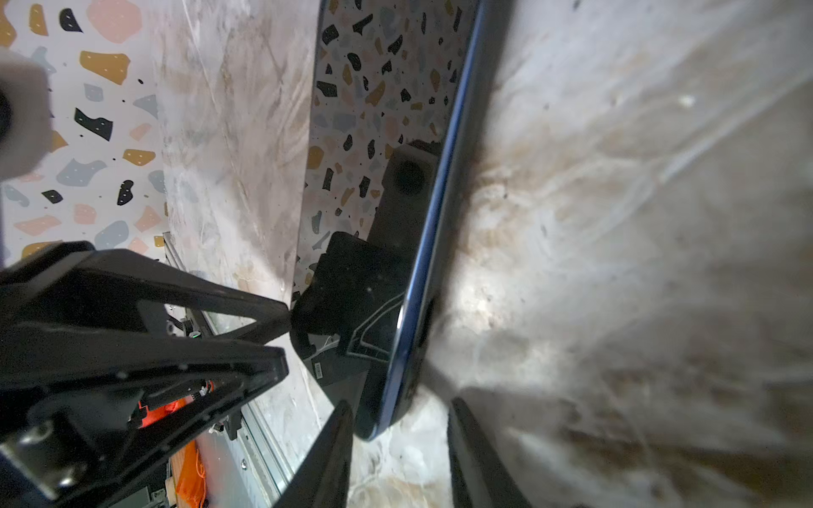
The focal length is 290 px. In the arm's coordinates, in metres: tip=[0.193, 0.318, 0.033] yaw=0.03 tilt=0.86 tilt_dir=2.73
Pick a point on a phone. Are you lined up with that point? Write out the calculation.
Phone: at (362, 309)
Spot straight below the gripper: (428, 394)
Gap right in the image ≈ -0.025 m
Gap up in the image ≈ 0.027 m
Image right, in the arm's axes = (cos(yaw), sin(yaw)) = (cos(0.03), sin(0.03)) = (1.000, 0.030)
Image up, in the arm's axes = (-sin(yaw), cos(yaw)) = (-0.030, 1.000)
Move = gap right × image right + gap up × image up = -0.025 × (1.000, 0.030) + 0.027 × (-0.030, 1.000) = (-0.026, 0.026) m
Goal = tip + move = (0.193, 0.318) + (-0.026, 0.026) = (0.167, 0.344) m
Distance to move = √((-0.026)² + 0.026²) = 0.037 m
Lined up (within 0.02 m)? 0.037 ≥ 0.02, so no
